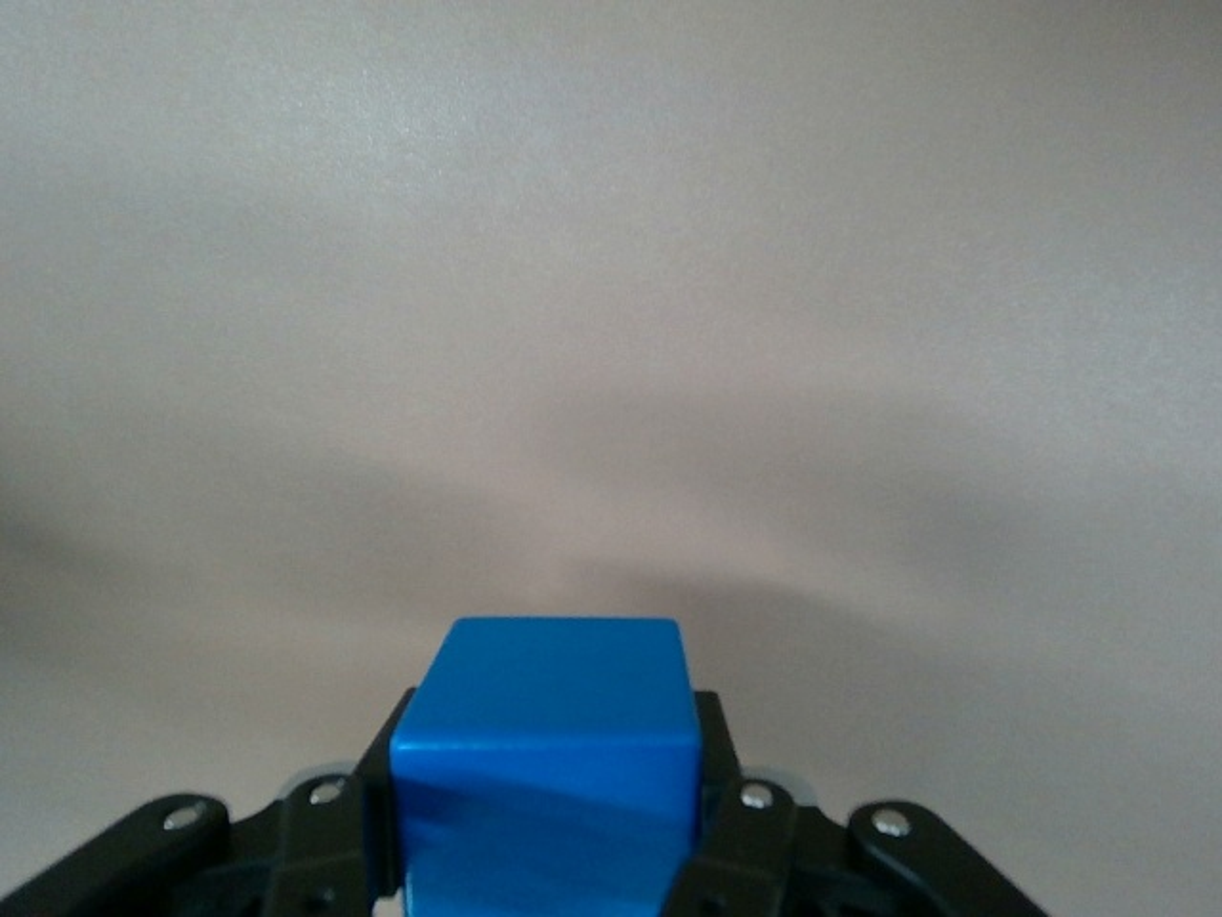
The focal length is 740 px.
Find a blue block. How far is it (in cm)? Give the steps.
Location: (545, 746)
Edge pixels: (392, 767), (697, 767)
Size in the image = 697 - 392 = 305 px
Actual size: about 5.1 cm
Depth = focal length * actual size / size in the image = 740 * 5.1 / 305 = 12.4 cm
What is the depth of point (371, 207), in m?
0.24
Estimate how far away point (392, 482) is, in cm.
25.7
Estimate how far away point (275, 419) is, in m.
0.26
